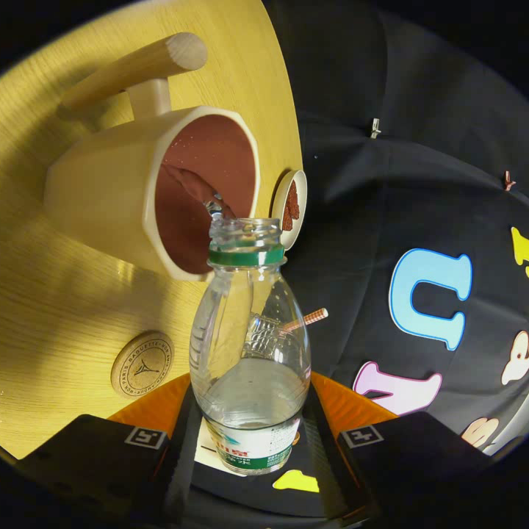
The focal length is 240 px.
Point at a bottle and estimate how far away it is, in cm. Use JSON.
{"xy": [249, 357], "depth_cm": 9.0}
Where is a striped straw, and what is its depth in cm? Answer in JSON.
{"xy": [314, 317], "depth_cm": 32.0}
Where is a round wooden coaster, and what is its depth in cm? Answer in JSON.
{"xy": [145, 358], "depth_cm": 21.0}
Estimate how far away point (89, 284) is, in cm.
14.1
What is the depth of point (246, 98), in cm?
27.6
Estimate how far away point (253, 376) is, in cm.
9.0
